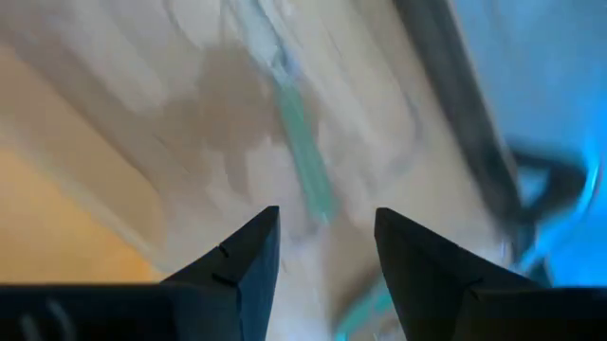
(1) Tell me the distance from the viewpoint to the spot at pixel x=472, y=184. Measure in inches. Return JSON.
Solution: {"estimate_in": 9.6}
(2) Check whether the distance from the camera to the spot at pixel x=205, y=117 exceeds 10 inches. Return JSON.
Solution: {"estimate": false}
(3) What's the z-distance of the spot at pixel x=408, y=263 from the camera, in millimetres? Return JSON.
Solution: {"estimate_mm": 81}
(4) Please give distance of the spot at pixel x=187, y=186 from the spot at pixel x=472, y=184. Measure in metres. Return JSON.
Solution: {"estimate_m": 0.214}
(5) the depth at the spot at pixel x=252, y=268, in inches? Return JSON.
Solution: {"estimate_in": 2.6}
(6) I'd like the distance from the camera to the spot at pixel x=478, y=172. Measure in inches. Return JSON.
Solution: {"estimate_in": 9.5}
